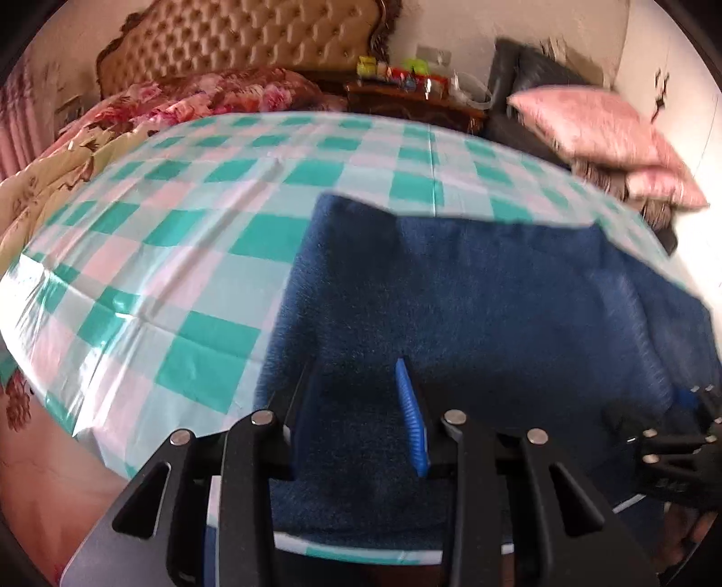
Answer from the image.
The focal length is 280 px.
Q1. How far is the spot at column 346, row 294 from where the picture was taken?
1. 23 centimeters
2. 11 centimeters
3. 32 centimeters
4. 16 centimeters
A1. 4. 16 centimeters

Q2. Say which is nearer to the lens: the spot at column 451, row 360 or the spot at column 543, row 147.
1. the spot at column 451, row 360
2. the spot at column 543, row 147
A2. 1. the spot at column 451, row 360

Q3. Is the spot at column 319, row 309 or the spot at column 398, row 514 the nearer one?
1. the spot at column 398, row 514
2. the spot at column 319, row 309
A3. 1. the spot at column 398, row 514

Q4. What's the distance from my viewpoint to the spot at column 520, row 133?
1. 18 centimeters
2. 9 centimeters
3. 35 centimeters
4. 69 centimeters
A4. 4. 69 centimeters

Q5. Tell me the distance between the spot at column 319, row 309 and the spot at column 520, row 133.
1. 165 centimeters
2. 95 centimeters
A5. 2. 95 centimeters

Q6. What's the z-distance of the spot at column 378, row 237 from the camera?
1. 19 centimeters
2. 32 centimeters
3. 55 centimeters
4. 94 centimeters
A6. 1. 19 centimeters

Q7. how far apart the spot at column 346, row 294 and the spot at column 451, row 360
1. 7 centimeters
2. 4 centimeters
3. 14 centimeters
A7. 1. 7 centimeters

